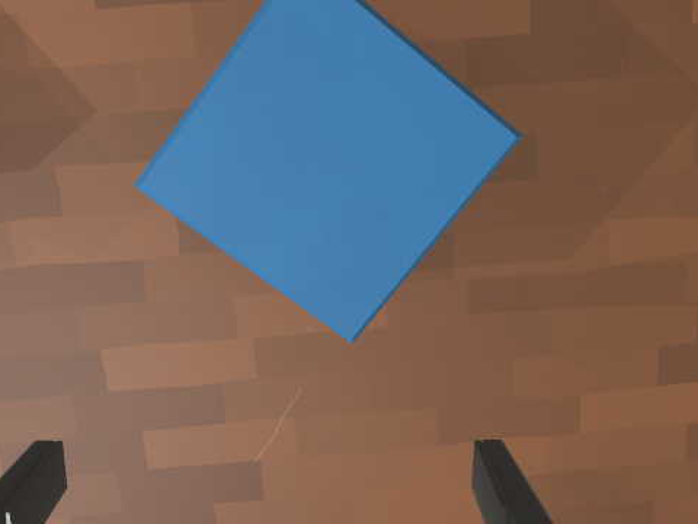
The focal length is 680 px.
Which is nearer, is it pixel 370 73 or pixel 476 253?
pixel 370 73

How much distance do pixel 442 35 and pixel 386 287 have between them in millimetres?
84

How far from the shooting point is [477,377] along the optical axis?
0.218 metres

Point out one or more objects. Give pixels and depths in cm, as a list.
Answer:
- cube (327,156): 14.1 cm

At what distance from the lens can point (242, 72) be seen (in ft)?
0.445

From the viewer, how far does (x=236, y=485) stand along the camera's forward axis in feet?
0.730

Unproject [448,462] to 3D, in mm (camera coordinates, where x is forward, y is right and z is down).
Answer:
(225, 33, 66)

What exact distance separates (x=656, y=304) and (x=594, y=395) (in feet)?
0.115

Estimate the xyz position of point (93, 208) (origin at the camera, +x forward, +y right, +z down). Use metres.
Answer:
(0.198, -0.075, -0.016)

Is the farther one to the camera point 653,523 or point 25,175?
point 653,523

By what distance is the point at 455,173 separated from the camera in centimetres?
14.3

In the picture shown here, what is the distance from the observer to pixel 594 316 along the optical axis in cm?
21.6

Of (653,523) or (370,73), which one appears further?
(653,523)

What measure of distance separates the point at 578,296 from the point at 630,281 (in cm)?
1.7

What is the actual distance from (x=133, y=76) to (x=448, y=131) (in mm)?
98

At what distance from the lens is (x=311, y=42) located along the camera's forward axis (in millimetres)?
135

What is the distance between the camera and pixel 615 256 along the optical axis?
0.693 ft

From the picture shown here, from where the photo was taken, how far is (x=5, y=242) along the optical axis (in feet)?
0.653
